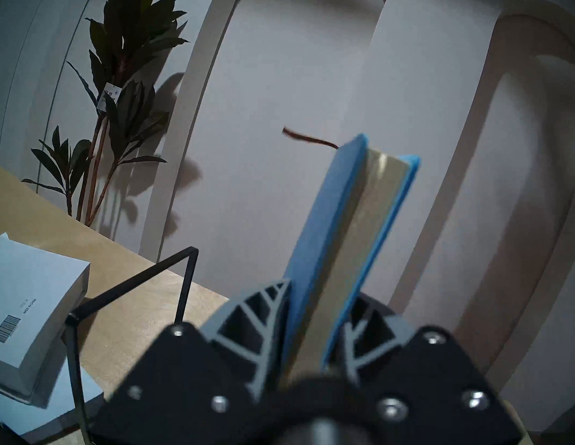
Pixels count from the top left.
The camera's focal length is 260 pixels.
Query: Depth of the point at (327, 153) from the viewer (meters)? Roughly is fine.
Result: ~1.29m
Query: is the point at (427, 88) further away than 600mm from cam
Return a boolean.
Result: True
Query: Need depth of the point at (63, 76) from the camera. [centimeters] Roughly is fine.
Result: ~163cm
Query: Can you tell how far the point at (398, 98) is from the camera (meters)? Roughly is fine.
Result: ~1.01m
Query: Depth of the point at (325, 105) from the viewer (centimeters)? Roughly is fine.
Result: ~125cm
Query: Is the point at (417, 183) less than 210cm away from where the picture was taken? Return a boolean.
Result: True
